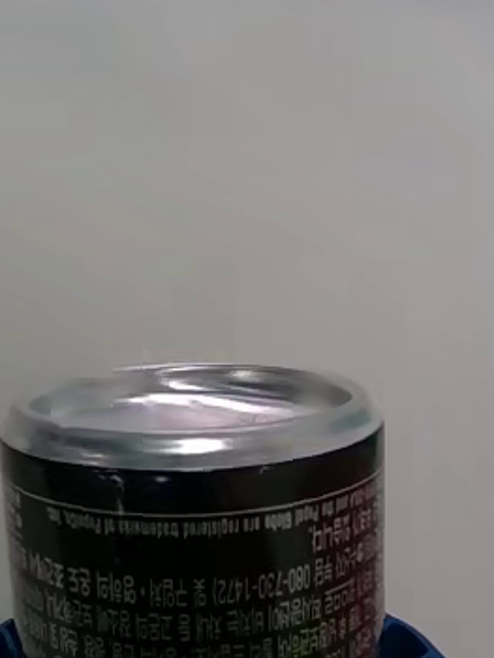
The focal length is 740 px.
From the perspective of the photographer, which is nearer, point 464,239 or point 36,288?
point 36,288

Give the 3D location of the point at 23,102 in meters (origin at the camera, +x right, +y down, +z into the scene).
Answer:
(-0.060, -0.061, 0.200)

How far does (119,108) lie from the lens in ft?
0.697

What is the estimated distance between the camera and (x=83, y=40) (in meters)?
0.215

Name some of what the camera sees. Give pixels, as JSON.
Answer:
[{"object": "can", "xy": [196, 621]}]

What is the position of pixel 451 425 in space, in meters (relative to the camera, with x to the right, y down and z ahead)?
(0.061, 0.029, 0.225)

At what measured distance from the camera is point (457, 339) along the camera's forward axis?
0.778ft

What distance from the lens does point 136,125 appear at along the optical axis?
0.699 feet

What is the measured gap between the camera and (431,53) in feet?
0.907

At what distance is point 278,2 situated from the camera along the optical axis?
0.253 metres

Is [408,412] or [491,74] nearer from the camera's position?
[408,412]

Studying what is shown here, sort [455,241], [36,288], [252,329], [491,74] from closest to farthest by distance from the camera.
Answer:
1. [36,288]
2. [252,329]
3. [455,241]
4. [491,74]

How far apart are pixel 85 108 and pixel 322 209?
0.249 ft

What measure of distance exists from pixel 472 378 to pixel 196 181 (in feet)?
0.342

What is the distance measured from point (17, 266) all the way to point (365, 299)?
103mm

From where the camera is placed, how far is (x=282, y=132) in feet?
0.770

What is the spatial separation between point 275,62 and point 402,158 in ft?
0.171

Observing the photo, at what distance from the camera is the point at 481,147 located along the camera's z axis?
272mm
